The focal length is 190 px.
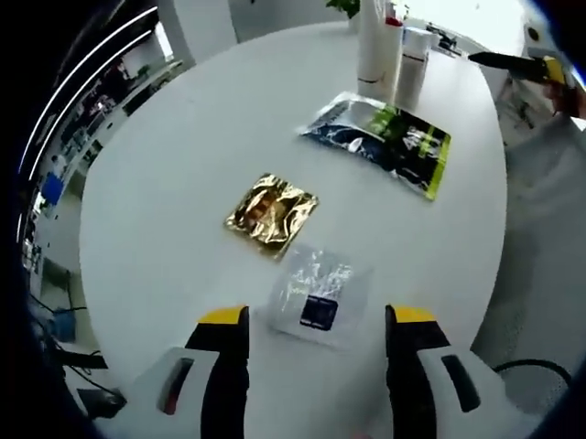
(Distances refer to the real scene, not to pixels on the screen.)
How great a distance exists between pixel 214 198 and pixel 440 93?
0.41 m

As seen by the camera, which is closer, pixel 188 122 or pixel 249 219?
pixel 249 219

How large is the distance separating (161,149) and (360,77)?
325mm

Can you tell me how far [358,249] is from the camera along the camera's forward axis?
140mm

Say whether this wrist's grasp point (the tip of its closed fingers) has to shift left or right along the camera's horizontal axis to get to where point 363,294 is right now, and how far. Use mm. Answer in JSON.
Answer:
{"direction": "right", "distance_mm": 38}

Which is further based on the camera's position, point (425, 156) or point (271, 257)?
point (425, 156)

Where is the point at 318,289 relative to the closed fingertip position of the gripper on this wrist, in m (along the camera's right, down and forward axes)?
(0.006, -0.006, 0.007)

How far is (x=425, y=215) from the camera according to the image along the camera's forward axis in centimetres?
14.6

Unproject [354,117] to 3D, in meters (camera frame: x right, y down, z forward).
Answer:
(0.050, -0.128, 0.200)

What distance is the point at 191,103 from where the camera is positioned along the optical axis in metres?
0.29

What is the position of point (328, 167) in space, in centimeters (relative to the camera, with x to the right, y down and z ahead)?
(1.5, -5.4, 17.4)

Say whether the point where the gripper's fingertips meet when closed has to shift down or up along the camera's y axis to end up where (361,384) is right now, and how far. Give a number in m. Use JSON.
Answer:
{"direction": "down", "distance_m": 0.061}

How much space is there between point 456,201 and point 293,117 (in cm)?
20.8

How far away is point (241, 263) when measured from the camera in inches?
5.64

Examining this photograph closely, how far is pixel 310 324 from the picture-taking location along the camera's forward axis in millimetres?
121

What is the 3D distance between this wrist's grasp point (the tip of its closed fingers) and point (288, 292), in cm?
1.7

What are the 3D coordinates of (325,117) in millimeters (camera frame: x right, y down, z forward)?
(15, -128, 204)

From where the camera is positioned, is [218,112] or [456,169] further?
[218,112]

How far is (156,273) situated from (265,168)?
0.16 meters

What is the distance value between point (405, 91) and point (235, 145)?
0.23 meters

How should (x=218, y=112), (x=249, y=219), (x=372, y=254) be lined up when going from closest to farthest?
(x=372, y=254) → (x=249, y=219) → (x=218, y=112)

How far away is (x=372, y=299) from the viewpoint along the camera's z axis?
125 mm

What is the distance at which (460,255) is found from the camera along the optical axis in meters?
0.13

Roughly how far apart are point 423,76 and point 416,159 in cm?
13.7

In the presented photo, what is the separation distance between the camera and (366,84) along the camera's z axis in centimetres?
19.7

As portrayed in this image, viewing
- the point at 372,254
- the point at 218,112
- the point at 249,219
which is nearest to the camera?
the point at 372,254

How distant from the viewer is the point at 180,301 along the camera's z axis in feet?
0.43
